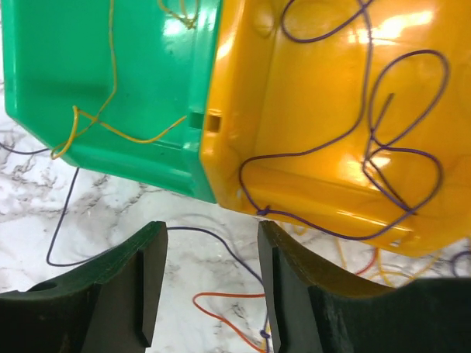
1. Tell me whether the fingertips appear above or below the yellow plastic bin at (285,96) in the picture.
Below
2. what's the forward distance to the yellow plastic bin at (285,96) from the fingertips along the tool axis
9.6 cm
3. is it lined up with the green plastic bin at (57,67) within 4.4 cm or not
No
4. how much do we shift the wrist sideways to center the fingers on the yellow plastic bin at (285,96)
Right by 4.7 cm
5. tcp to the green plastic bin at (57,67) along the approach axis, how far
9.9 cm
